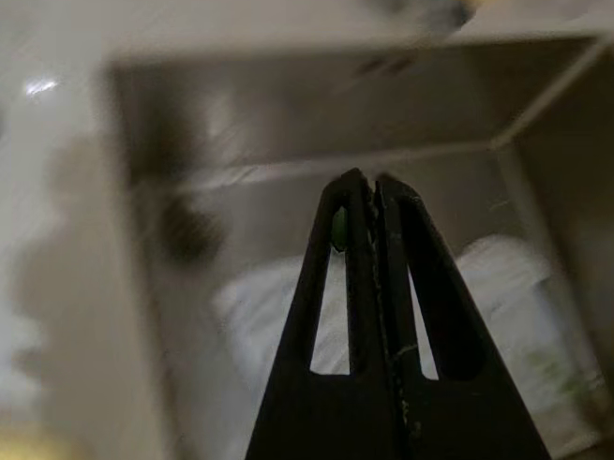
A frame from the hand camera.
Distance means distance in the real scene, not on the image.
As the crow flies, the point at (55, 0) to the point at (486, 4) is 370 millimeters.
Looking through the camera, the point at (117, 259) is about 377 millimeters away.
The point at (62, 174) lies at roughly 388 millimeters from the camera.
The point at (216, 23) and the point at (0, 233) are 224 millimeters apart.
